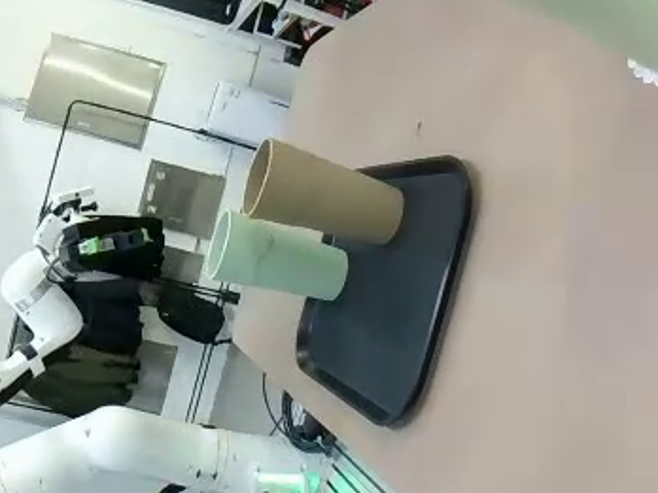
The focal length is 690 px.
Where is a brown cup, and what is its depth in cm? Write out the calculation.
Position in the image: (297, 187)
Edge pixels: (317, 229), (333, 163)
Span in the image = sqrt((333 - 317)**2 + (229 - 163)**2) = 68 px
Real span ~ 7.1 cm
Distance from the camera = focal length * real span / span in the image = 690 * 7.1 / 68 = 72.0 cm
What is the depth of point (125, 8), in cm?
416.6
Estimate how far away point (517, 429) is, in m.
0.46
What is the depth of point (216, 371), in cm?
465.0
